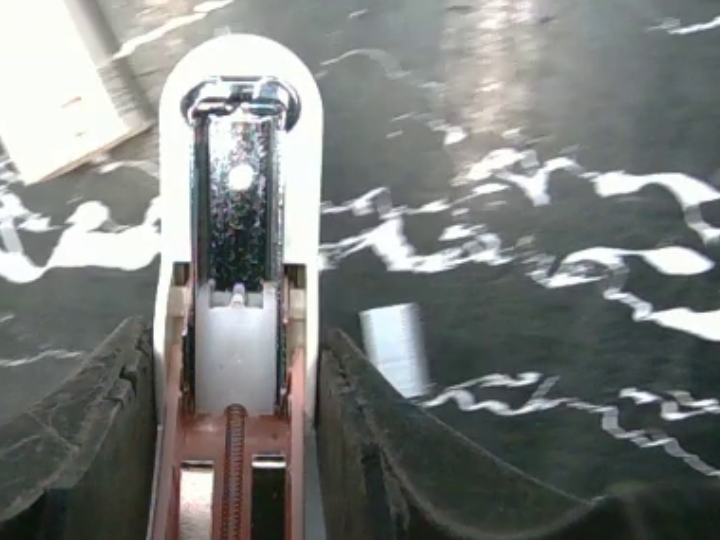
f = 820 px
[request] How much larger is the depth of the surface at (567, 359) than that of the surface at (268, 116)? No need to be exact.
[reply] 3in
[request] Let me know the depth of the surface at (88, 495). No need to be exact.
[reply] 3in
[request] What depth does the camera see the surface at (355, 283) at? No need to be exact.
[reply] 8in
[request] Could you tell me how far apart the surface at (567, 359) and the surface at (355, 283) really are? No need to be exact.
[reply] 2in
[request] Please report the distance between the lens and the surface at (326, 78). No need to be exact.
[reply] 8in
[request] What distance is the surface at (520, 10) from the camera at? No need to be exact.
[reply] 8in
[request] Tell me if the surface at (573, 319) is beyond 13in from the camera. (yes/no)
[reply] No
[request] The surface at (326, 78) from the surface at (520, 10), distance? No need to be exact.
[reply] 2in
